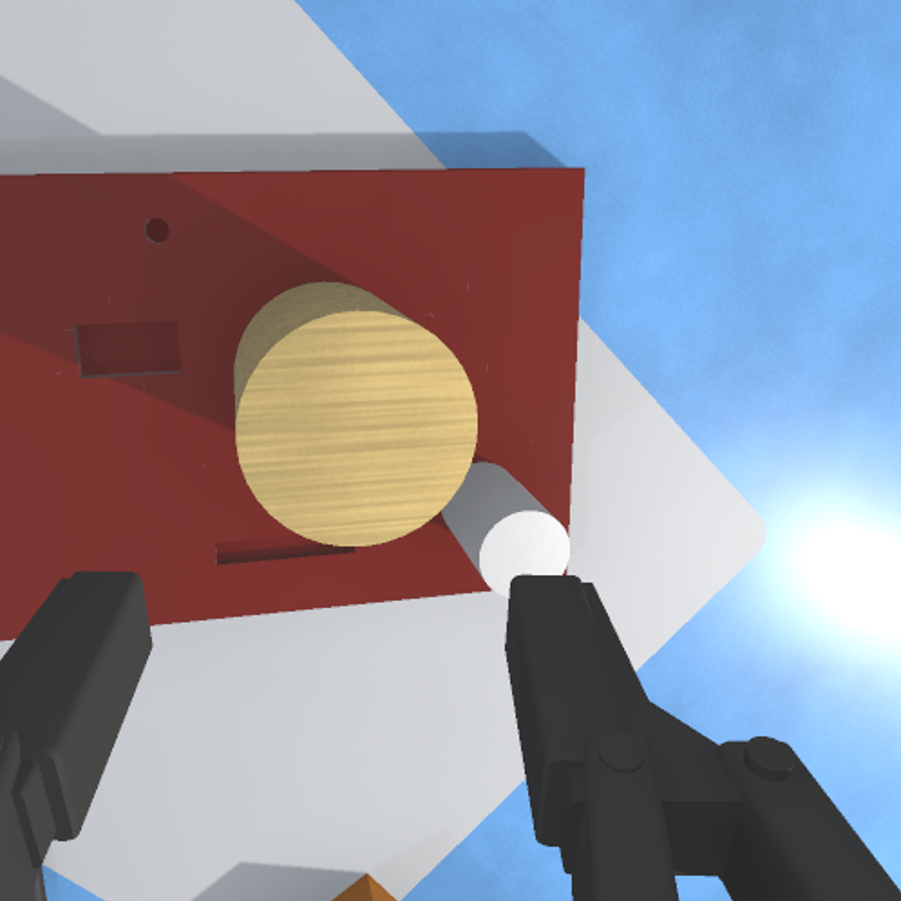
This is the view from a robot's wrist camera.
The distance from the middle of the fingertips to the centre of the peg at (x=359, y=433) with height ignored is 1.7 cm.
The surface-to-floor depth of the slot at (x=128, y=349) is 0.4 cm.
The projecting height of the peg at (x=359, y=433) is 6.1 cm.
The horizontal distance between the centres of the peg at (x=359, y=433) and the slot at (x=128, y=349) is 5.2 cm.
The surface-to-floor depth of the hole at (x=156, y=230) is 0.6 cm.
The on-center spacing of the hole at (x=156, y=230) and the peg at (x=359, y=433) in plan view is 5.6 cm.
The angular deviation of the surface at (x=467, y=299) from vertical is 90°.
